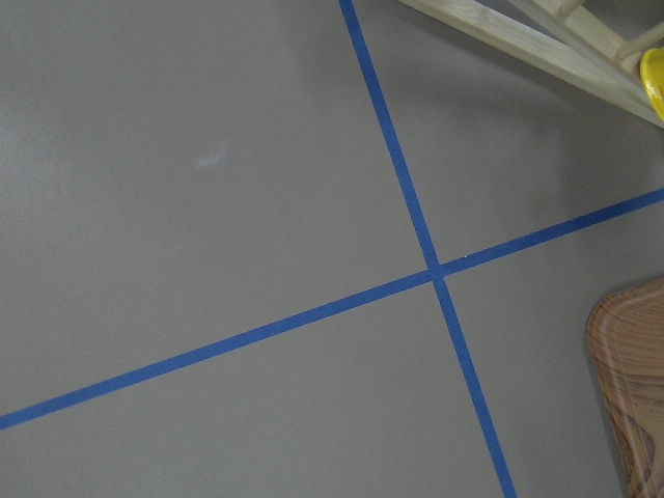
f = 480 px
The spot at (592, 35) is 59 millimetres above the table.
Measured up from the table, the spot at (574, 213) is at 0 millimetres.
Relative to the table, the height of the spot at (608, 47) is 54 millimetres.
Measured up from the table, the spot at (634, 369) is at 16 millimetres.
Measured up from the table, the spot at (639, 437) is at 16 millimetres.
